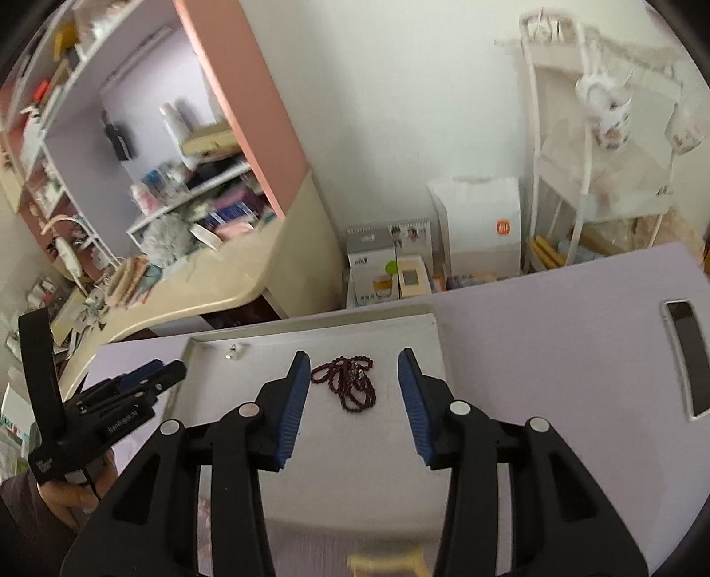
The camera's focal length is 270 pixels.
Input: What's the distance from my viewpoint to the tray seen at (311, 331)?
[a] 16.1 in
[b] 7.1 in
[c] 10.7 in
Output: [c]
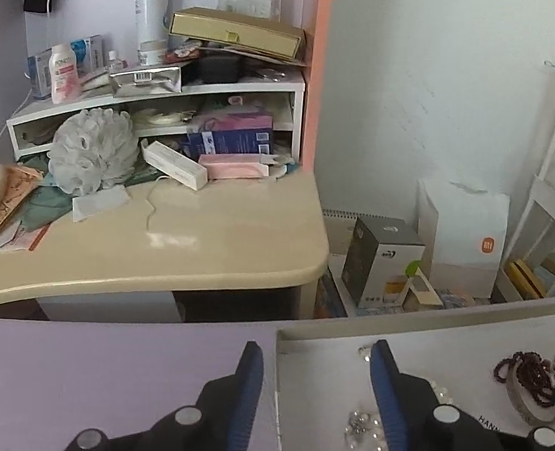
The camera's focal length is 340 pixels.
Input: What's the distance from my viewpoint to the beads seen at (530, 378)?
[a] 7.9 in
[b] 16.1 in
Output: [a]
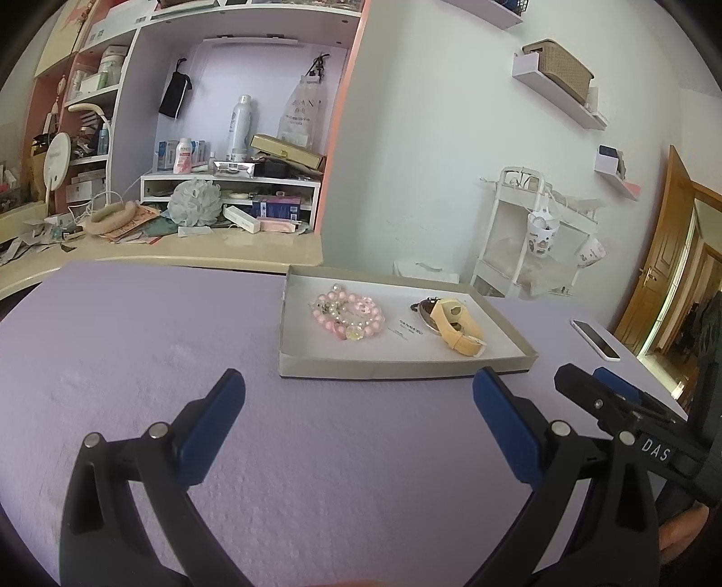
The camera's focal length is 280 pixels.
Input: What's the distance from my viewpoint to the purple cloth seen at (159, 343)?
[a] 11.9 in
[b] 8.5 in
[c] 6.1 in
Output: [b]
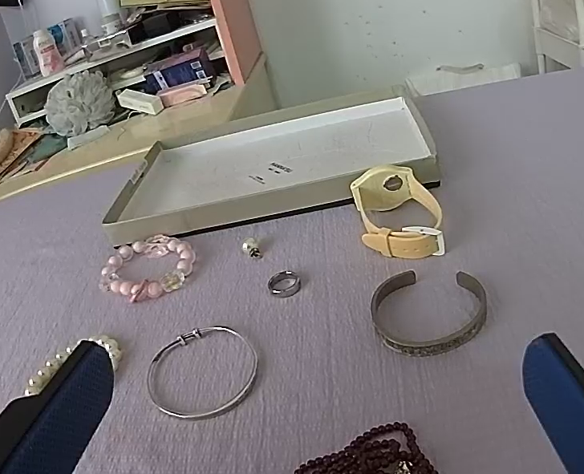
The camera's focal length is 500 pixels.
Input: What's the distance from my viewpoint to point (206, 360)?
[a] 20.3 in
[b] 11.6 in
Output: [b]
